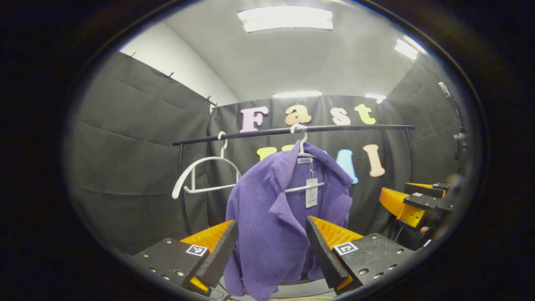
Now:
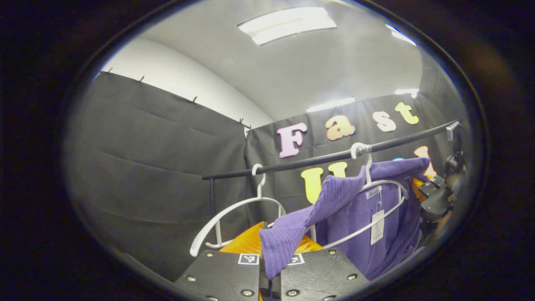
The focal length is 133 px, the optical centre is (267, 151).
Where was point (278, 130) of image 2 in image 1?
[242, 110]
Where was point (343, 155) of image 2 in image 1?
[285, 130]
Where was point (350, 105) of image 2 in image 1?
[313, 98]
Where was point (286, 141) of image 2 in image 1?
[247, 120]
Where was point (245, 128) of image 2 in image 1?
[211, 105]
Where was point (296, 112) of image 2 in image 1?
[262, 96]
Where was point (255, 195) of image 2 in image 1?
[213, 168]
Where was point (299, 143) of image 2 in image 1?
[259, 123]
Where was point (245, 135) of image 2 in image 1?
[210, 111]
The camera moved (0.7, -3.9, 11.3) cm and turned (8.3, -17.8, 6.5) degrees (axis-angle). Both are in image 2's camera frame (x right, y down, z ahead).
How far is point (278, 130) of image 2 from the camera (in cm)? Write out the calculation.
Match in image 1: (242, 110)
Lens distortion: too large to triangulate
Depth by eye ≈ 128.3 cm
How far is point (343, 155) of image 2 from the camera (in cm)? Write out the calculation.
Match in image 1: (285, 130)
Lens distortion: too large to triangulate
Depth by eye ≈ 24.9 cm
